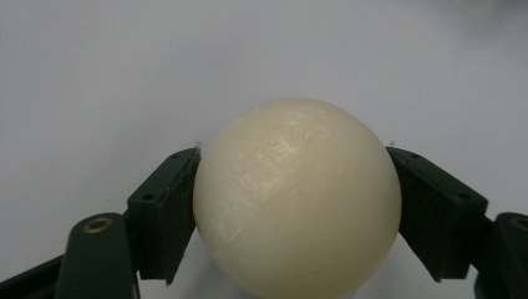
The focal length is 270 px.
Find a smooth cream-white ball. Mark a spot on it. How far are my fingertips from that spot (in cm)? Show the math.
Where the fingertips would meet: at (287, 167), depth ≈ 11.4 cm
Smooth cream-white ball: at (298, 197), depth ≈ 7.1 cm
Forward = object depth - fingertip depth = 7.1 - 11.4 = -4.3 cm
Right of the fingertips ≈ -0.1 cm
Down from the fingertips ≈ 0.5 cm
Total distance = √(forward² + right² + down²) = √((-4.3)² + (-0.1)² + 0.5²) = 4.3 cm
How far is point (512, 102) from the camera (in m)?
0.149
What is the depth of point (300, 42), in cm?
16.3
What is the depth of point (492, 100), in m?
0.150
